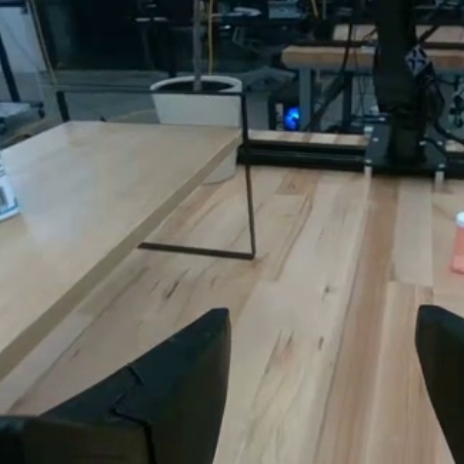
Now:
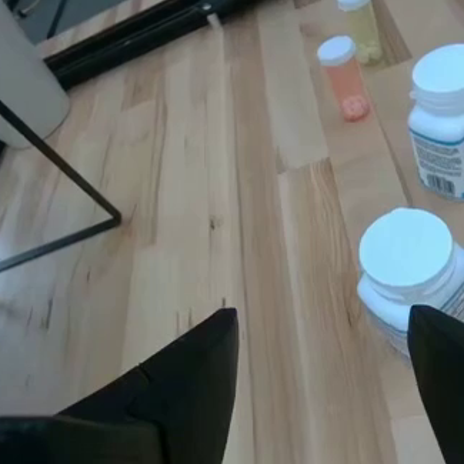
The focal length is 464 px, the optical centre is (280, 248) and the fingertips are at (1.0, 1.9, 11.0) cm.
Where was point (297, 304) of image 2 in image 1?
[381, 362]
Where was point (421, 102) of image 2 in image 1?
out of view
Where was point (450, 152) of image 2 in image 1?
out of view
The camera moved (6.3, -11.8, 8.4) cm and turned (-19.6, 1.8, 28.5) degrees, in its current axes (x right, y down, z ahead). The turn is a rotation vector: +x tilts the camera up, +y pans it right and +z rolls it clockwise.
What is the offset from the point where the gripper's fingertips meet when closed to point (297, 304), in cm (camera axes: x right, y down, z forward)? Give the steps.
Match in image 1: (381, 362)
Lens distortion: small
With the camera's turn undone = (381, 362) rotated by (19.6, -1.8, -28.5) degrees = (368, 150)
Parallax in y = 150 − 304 = -154 px
Pixels from centre = 150 − 248 = -98 px
Depth = (focal length × move down − pixels from centre × move ahead) / parallax = (464 × (-11.8) − (-98) × 8.4) / (-154) = (-5475.2 − (-823.2)) / (-154) = -4652 / (-154) = 30.2 cm
Right of the camera = (x − centre x) × depth / focal length = (297 − 280) × 30.2 / 464 = 1.1 cm
Down from the camera = (y − centre y) × depth / focal length = (304 − 248) × 30.2 / 464 = 3.6 cm
From the fingertips = (right, down, depth) − fingertips = (1.1, 3.6, 30.2) − (1.0, 1.9, 11.0) = (0.1, 1.7, 19.2) cm
If I closed now, would that point be between the fingertips? no
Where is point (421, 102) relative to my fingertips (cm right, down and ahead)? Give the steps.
Match in image 1: out of view, so can't triangulate
Depth ≈ 25.5 cm
Right of the camera = (x − centre x) × depth / focal length = (421 − 280) × 25.5 / 464 = 7.7 cm
Down from the camera = (y − centre y) × depth / focal length = (102 − 248) × 25.5 / 464 = -8.0 cm
From the fingertips = (right, down, depth) − fingertips = (7.7, -8.0, 25.5) − (1.0, 1.9, 11.0) = (6.7, -9.9, 14.5) cm
If I closed now, would that point be between the fingertips? no
